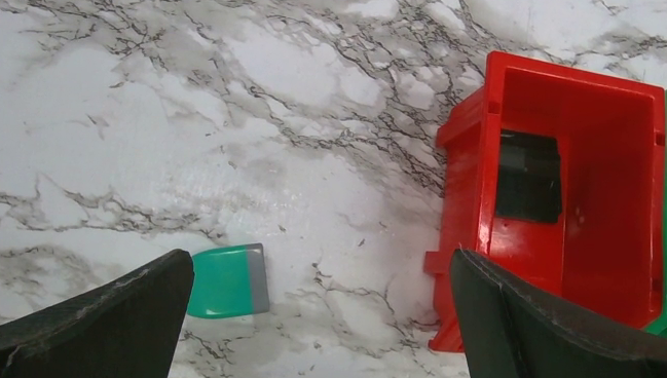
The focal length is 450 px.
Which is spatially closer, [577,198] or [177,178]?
[177,178]

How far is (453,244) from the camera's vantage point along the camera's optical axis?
282mm

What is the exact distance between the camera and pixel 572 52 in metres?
0.354

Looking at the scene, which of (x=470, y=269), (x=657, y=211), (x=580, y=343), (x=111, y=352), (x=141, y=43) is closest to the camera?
(x=580, y=343)

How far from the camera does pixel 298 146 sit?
0.309m

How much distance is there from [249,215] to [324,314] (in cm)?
8.3

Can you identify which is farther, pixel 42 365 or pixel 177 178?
pixel 177 178

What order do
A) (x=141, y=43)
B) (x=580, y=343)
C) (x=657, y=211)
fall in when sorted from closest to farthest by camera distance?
1. (x=580, y=343)
2. (x=657, y=211)
3. (x=141, y=43)

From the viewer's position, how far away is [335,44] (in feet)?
1.063

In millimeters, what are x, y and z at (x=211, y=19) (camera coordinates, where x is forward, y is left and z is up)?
(313, 84, 117)

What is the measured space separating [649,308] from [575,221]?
0.087 meters

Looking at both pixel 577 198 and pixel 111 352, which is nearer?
pixel 111 352

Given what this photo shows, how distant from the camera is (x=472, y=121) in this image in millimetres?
266

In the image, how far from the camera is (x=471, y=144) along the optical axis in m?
0.273

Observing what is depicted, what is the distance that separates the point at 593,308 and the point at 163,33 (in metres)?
0.343

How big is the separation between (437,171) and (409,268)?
0.241 feet

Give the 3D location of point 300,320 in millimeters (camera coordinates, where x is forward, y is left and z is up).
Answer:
(293, 22, -88)

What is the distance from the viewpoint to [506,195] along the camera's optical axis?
0.322 meters

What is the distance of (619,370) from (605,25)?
39.1cm

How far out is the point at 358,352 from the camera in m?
0.296

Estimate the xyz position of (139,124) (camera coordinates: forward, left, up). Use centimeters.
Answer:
(29.5, 12.7, 4.2)

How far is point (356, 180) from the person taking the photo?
0.312 meters

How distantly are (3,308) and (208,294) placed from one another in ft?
0.406
